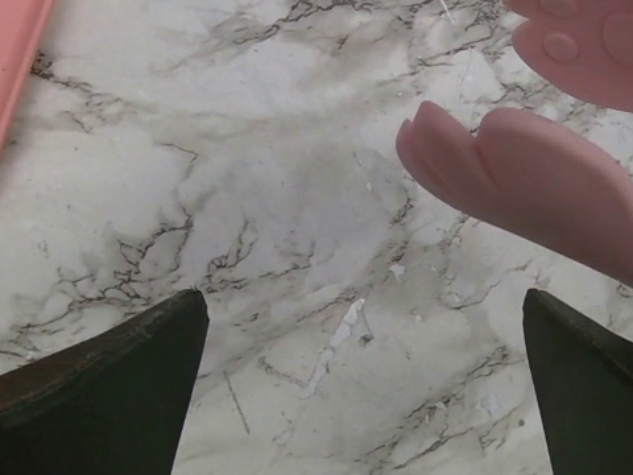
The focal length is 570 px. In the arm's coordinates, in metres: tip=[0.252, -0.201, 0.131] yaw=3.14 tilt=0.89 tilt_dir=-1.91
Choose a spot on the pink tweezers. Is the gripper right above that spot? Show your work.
Pink tweezers: pixel (620, 37)
Going straight down, the gripper lands at: (273, 260)
Offset right in the image ≈ 0.032 m
Offset up in the image ≈ 0.056 m
Image right, in the arm's axes = (cos(yaw), sin(yaw)) = (cos(3.14), sin(3.14)) = (-1.000, 0.002)
Image up, in the arm's axes = (-sin(yaw), cos(yaw)) = (-0.002, -1.000)
Move = offset right × image right + offset up × image up = 0.032 × (-1.000, 0.002) + 0.056 × (-0.002, -1.000) = (-0.032, -0.056) m
New position = tip + move = (0.252, -0.201) + (-0.032, -0.056) = (0.220, -0.257) m
Distance to move = √((-0.032)² + (-0.056)²) = 0.064 m
Lined up (within 0.02 m)? 0.064 ≥ 0.02, so no
